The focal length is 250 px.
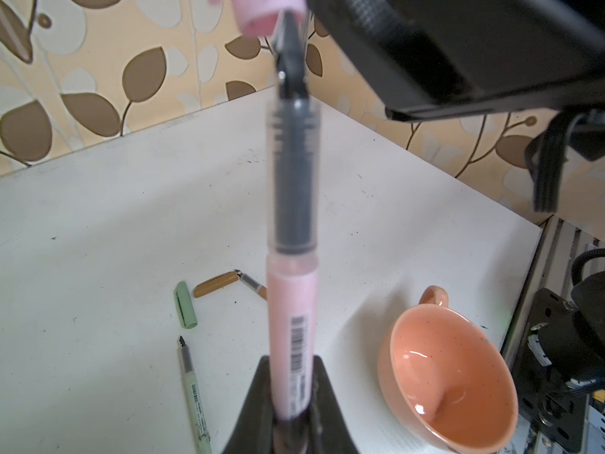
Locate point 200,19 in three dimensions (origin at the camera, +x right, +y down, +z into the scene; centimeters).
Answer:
(-21.7, -41.1, 52.4)

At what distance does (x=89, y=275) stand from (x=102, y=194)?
14.8cm

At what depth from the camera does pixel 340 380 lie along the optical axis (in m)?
0.292

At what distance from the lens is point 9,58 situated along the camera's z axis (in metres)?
0.361

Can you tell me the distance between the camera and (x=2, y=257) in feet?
1.043

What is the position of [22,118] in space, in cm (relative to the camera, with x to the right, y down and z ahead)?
(-47.2, -17.0, 40.4)

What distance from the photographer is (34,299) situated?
294mm

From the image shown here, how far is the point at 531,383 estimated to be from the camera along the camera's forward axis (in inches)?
12.34

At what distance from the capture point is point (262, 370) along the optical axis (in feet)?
0.271

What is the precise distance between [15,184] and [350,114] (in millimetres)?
748

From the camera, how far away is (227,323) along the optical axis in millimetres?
311

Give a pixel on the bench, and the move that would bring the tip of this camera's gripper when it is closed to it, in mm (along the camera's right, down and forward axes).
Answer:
(86, 235), offset (-311, -39, 261)

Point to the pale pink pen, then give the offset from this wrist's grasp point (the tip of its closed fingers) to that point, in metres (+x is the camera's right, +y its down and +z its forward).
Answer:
(292, 306), offset (0.003, -0.034, -0.038)

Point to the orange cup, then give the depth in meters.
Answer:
(447, 377), 0.297 meters

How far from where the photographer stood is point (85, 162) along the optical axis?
17.46 inches

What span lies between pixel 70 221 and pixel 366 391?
467mm

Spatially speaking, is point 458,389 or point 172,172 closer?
point 458,389

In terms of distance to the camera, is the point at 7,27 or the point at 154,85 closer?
the point at 7,27

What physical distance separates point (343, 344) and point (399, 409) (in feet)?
0.304

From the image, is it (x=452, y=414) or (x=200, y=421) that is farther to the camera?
(x=452, y=414)
